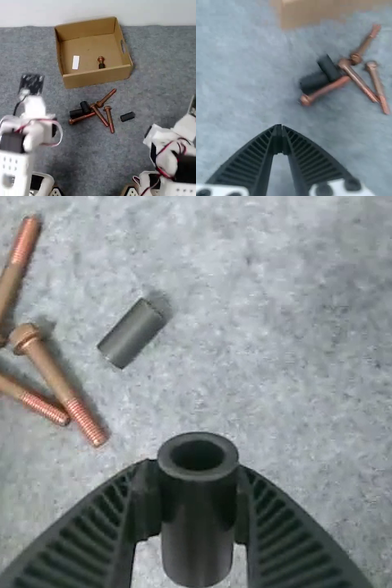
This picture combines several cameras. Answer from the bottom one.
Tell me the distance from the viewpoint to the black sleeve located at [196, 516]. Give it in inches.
~4.6 inches

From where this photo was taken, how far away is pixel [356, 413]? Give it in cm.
~23.9 centimeters

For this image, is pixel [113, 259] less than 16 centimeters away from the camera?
nope

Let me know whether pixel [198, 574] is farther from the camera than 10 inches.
nope

